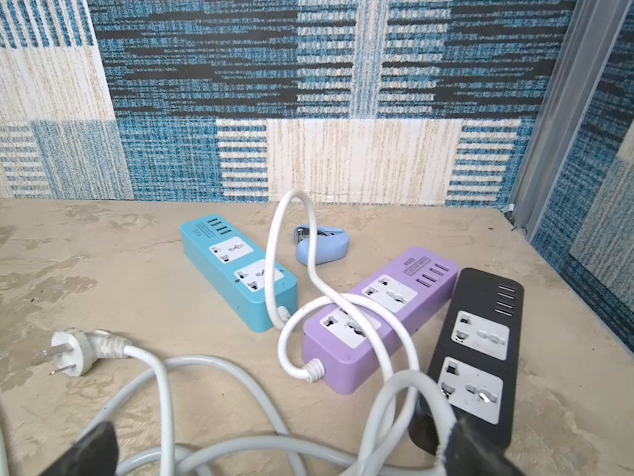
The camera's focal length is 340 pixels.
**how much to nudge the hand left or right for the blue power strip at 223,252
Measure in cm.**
6.1 cm left

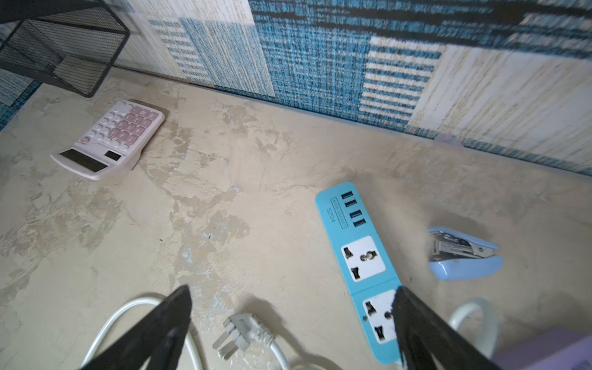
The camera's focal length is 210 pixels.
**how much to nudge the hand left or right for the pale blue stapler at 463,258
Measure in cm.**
16.5 cm right

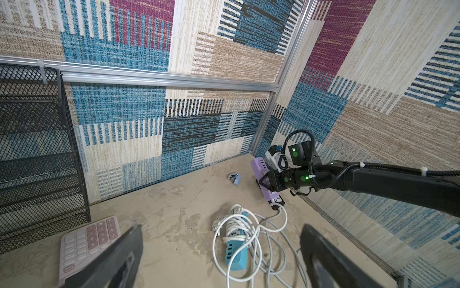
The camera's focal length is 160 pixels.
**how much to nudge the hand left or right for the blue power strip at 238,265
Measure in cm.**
4.4 cm right

